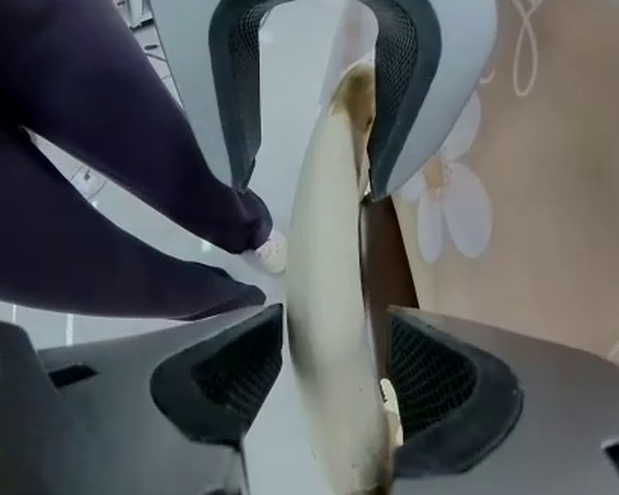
3D distance between the point at column 538, row 100 and the point at column 381, row 275 ... 29.9 cm
3D distance between the point at column 506, row 100 and the point at column 459, row 225 ... 10.3 cm
3D distance between the point at column 231, row 157 and the point at column 216, row 38 ... 5.9 cm
closest between the point at column 381, row 275 and the point at column 216, row 38 ... The point at column 216, row 38
the point at column 231, row 157 or the point at column 459, row 225 in front ... The point at column 231, row 157
the point at column 500, row 180 camera depth ... 10.3 cm
depth at the point at column 506, row 100 ... 7.9 cm
